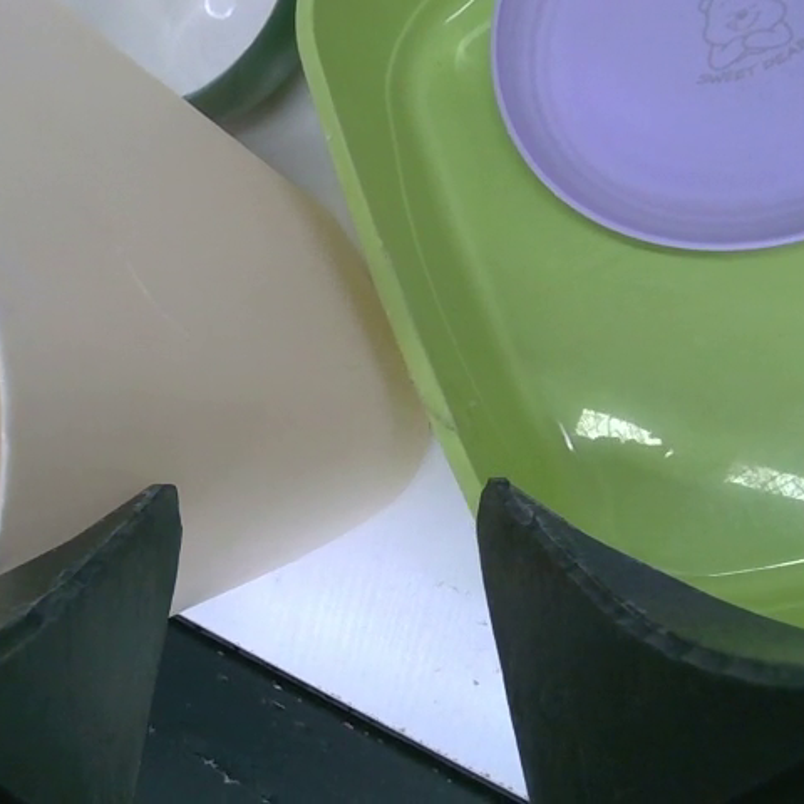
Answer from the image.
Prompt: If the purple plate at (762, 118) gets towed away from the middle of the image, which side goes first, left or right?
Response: right

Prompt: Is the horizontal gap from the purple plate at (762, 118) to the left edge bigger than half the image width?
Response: yes

